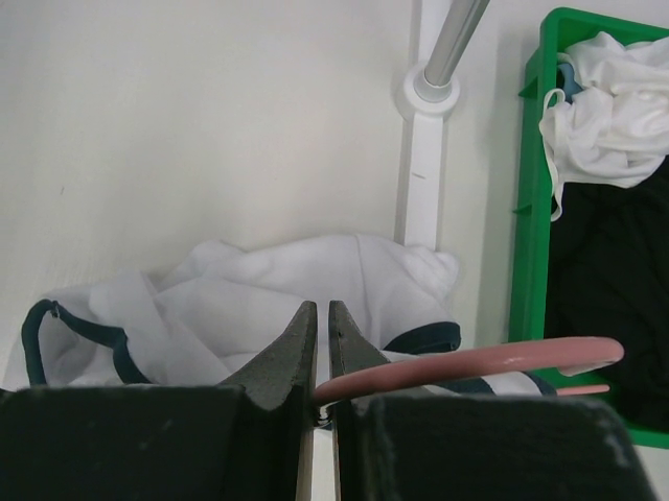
For point (x=204, y=47) and point (x=128, y=455), whose distance to the camera is larger? Tell me briefly. Looks like point (x=204, y=47).
the depth at point (x=56, y=340) (m)? Answer in a sentence. I'd say 0.311 meters.
Is it point (x=413, y=56) or point (x=512, y=418) that's farther from the camera? Answer in a sentence. Point (x=413, y=56) is further away.
Depth estimate for point (x=174, y=209), please. Measure in m. Answer in a sentence. The camera is 0.369 meters from point (x=174, y=209).
Give me the direct distance from point (x=128, y=455) to point (x=597, y=25). Measure in m. Tell me briefly. Around 0.484 meters, point to point.
